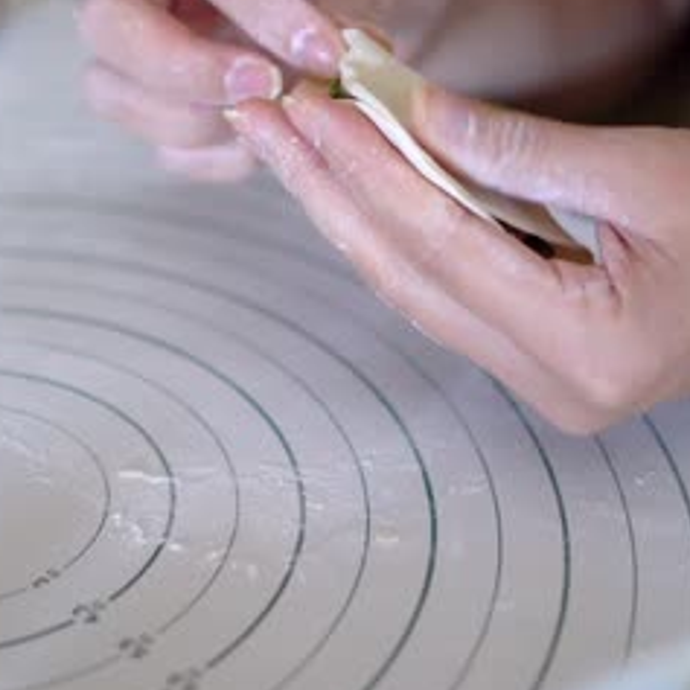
### Work out how far the piece of dough at (x=391, y=117) is from the camera's viewpoint.
~20.1 inches.

